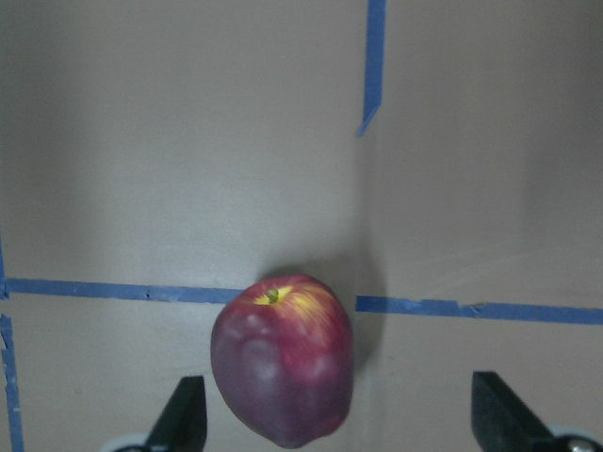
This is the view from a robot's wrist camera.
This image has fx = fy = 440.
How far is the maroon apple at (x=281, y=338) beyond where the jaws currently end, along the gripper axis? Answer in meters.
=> 0.052
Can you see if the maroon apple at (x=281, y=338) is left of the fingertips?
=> Yes.
